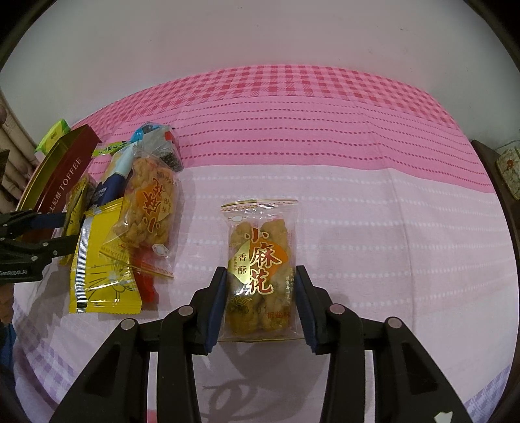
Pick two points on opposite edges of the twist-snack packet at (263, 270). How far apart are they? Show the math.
True size: about 3.7 cm
Endpoints: (228, 270), (294, 270)
Size in the image = 294 - 228 = 66 px
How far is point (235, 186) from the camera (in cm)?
16.5
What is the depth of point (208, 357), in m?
0.105
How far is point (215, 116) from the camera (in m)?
0.221
